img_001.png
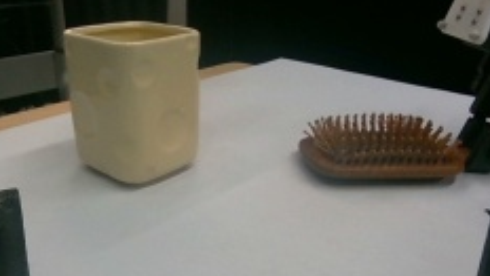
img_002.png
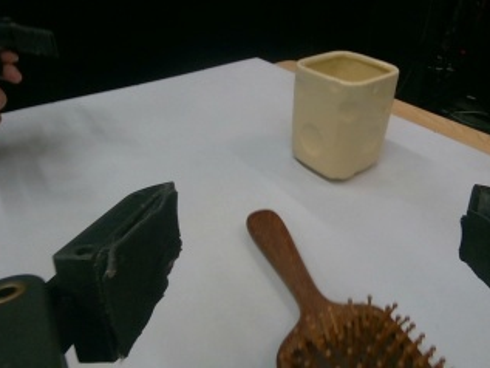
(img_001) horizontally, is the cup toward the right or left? left
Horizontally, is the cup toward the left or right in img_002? right
